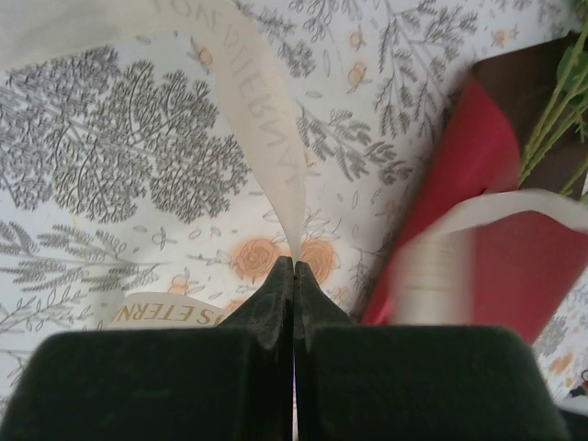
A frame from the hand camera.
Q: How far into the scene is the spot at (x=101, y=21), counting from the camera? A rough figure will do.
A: 150 millimetres
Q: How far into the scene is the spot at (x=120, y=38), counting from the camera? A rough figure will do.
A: 155 millimetres
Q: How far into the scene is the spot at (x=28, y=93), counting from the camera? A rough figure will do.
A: 147 millimetres
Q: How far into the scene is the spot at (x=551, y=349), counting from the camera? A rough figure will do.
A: 552 millimetres
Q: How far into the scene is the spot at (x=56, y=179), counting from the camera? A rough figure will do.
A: 163 millimetres
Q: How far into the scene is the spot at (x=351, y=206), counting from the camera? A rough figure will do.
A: 253 millimetres
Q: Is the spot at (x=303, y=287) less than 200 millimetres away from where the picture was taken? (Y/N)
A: Y
